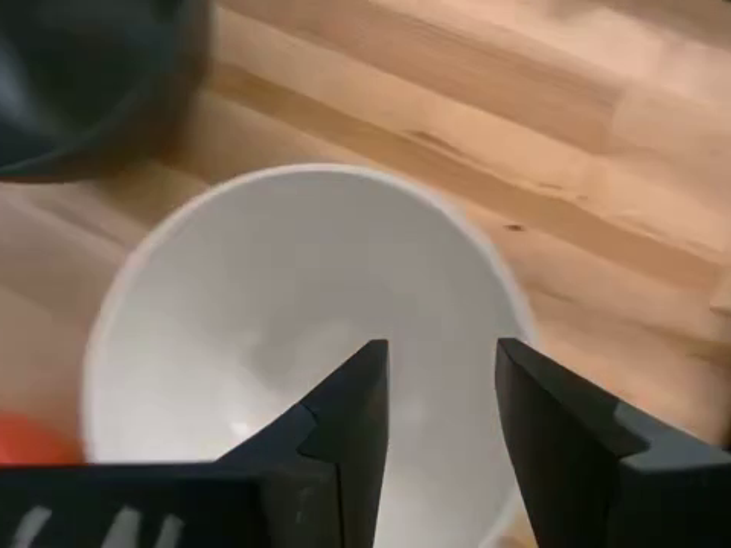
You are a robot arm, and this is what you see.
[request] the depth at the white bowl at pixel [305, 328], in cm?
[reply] 23.2 cm.
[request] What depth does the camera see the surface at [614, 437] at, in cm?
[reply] 6.0 cm.
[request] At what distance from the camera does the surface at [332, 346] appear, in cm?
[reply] 23.1 cm.
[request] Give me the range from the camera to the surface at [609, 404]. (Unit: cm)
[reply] 7.0 cm.
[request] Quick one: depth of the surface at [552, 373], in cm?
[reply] 8.3 cm.
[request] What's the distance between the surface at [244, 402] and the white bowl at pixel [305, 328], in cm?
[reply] 4.2 cm.
